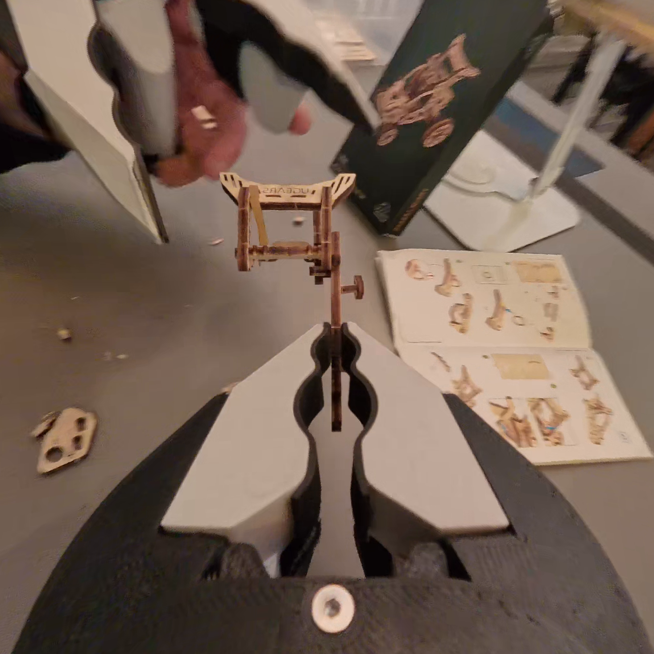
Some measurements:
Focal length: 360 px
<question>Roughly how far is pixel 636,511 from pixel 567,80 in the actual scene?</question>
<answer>2135 millimeters.</answer>
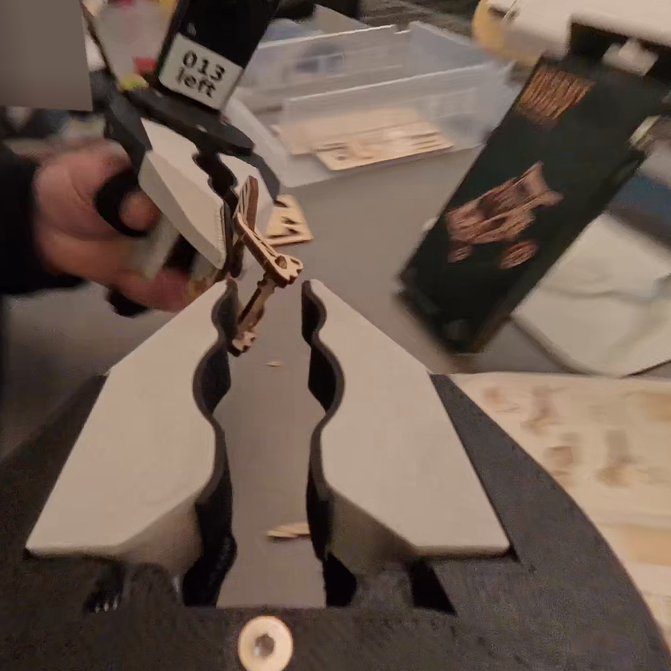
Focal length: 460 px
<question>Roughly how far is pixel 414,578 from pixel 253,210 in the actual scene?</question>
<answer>129 millimeters.</answer>
